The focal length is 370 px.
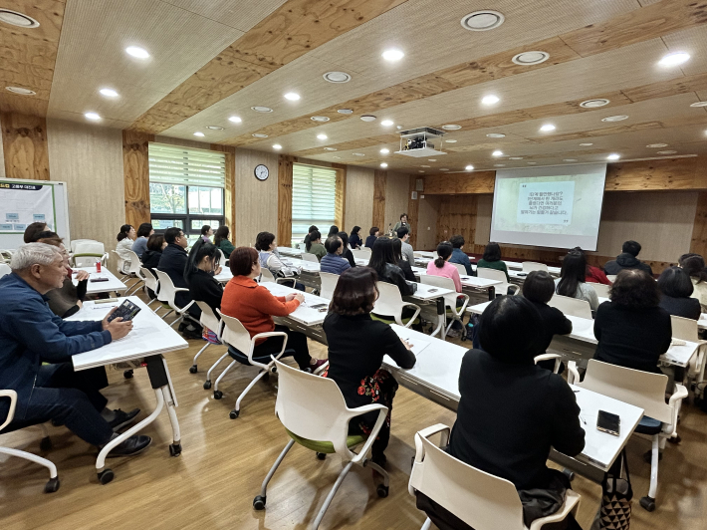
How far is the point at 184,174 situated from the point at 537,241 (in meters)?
8.44

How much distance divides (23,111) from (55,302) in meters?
4.72

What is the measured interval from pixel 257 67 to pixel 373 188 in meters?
7.80

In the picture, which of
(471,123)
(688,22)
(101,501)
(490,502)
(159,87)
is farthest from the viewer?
(471,123)

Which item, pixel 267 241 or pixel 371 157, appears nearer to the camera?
pixel 267 241

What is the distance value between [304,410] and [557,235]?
9.04 metres

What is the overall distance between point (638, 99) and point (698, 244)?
6.20 meters

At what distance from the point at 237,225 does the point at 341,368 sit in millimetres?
7075

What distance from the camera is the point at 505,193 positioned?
32.8 feet

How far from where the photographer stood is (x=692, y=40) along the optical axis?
2605 mm

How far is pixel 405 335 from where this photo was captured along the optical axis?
7.88ft

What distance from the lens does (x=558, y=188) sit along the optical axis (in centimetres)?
888

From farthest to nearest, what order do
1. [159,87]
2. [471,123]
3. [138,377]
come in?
[471,123]
[159,87]
[138,377]

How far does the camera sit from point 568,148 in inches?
267

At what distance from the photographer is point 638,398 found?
2004 mm

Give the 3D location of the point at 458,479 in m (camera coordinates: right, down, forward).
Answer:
(0.34, 0.69, 1.19)

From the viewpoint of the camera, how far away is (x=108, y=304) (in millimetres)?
2951

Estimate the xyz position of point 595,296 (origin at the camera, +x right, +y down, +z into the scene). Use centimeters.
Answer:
(214, 28, 327)

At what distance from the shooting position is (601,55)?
2885 mm

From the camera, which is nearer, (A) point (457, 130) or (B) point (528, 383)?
(B) point (528, 383)

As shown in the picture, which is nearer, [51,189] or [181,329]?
[181,329]

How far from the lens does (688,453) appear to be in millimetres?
2494

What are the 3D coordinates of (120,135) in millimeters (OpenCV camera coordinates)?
(-4187, -2322, 6672)
